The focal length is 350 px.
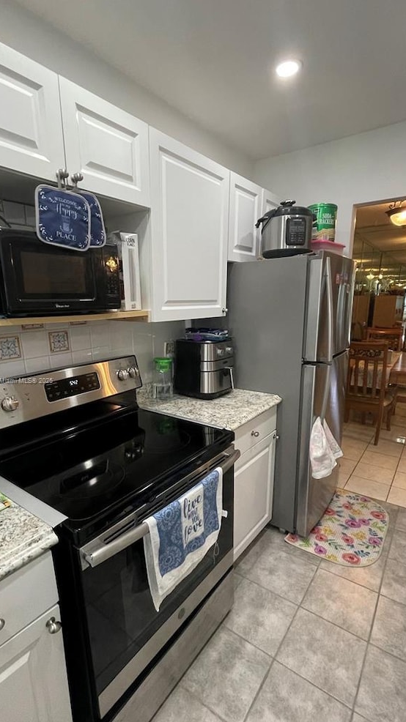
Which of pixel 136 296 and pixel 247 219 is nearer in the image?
pixel 136 296

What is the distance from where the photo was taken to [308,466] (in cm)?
190

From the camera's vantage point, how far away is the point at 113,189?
1.27 meters

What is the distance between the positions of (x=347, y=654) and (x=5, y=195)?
2208 millimetres

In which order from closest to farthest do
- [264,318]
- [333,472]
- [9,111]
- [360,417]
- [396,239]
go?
[9,111] < [264,318] < [333,472] < [360,417] < [396,239]

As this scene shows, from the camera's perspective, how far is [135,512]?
36.9 inches

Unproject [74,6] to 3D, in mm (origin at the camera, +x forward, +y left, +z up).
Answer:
(1322, 470, 1284)

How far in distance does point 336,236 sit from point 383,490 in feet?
6.18

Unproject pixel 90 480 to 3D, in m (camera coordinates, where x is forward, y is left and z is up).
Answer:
(1.07, 0.36, -0.38)

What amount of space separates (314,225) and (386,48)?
78cm

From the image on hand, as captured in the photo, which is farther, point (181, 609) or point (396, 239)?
point (396, 239)

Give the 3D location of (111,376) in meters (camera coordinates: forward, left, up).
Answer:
(1.58, 0.42, -0.07)

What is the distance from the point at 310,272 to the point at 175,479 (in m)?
1.22

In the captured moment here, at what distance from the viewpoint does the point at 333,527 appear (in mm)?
2142

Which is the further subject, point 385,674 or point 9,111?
point 385,674

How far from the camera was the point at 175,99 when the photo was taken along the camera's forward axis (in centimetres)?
192

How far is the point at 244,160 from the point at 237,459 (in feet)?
7.30

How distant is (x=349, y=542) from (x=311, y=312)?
1.37 m

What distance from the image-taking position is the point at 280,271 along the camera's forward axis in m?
1.84

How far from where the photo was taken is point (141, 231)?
146 centimetres

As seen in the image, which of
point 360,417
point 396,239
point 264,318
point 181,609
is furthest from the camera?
point 396,239

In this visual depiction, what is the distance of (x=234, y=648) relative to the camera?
1.38 m

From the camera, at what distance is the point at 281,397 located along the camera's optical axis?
193 cm
